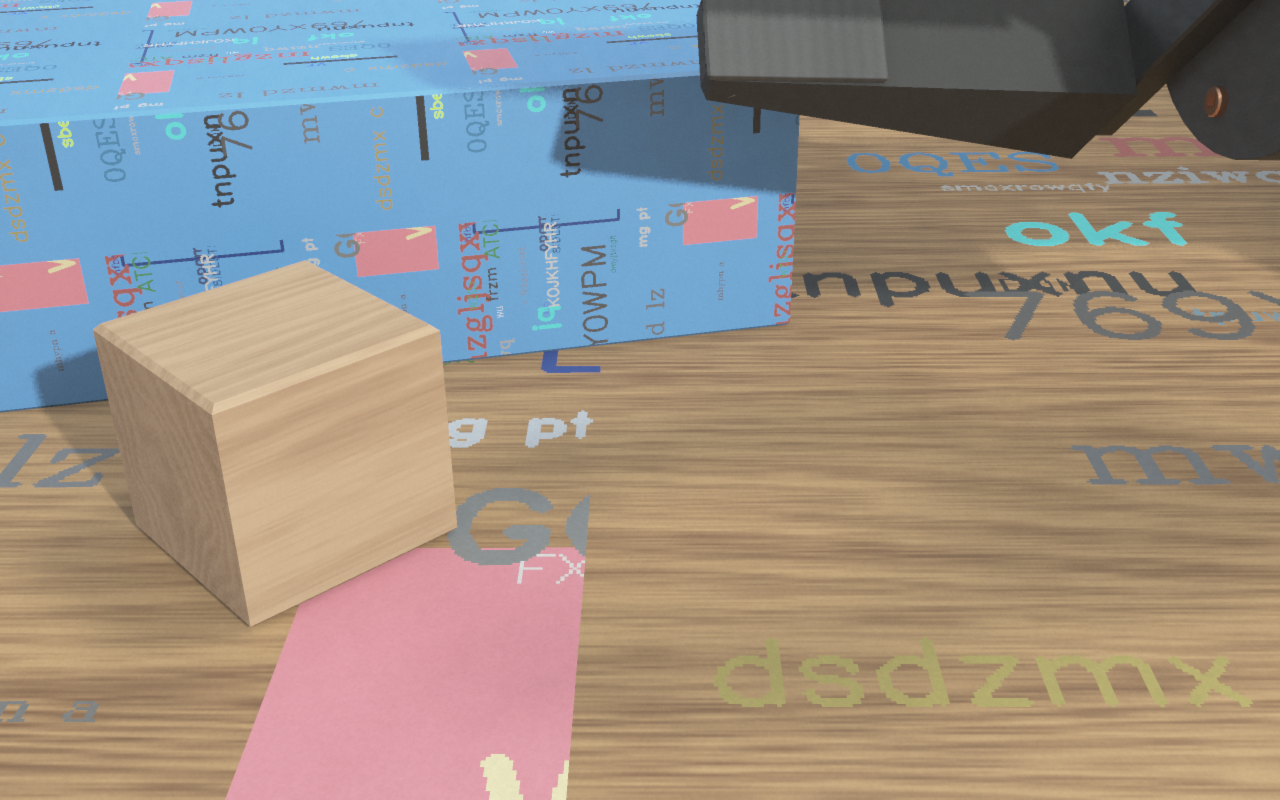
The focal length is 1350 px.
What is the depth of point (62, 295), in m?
0.267
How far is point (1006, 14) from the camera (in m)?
0.233
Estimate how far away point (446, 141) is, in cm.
27.0
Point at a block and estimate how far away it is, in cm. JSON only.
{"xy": [281, 433], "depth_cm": 20.3}
